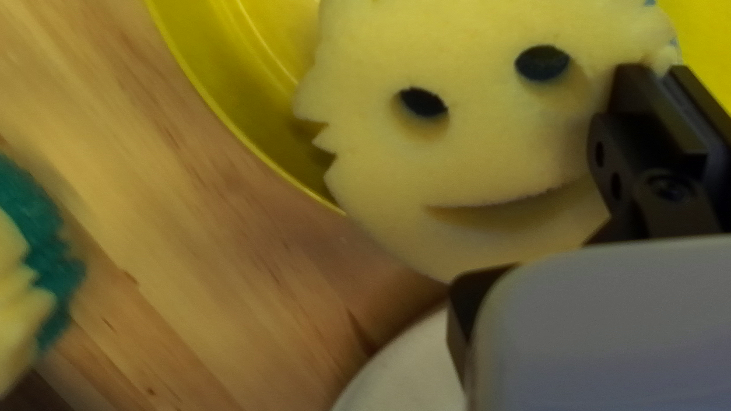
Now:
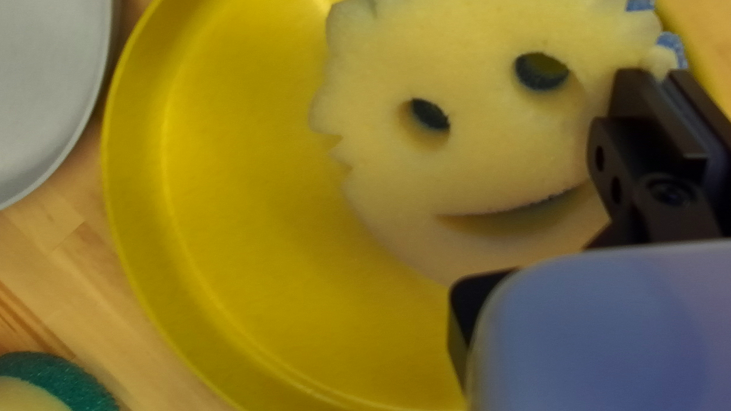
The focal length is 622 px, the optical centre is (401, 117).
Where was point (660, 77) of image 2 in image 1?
on the gripper
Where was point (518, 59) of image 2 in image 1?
moved
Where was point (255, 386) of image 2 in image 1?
[279, 170]
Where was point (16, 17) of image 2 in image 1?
out of view
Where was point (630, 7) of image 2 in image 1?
moved
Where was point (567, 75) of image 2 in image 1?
moved
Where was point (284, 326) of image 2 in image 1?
hidden
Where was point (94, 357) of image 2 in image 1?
[33, 144]
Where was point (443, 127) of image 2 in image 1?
moved
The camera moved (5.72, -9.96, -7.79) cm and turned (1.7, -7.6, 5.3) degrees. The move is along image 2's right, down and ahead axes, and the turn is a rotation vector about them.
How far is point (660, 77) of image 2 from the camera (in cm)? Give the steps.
In image 1: it moves with the camera, so can't triangulate
Depth ≈ 14.5 cm
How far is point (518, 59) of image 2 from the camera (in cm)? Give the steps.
In image 1: it moved, so can't triangulate
Depth ≈ 15.9 cm
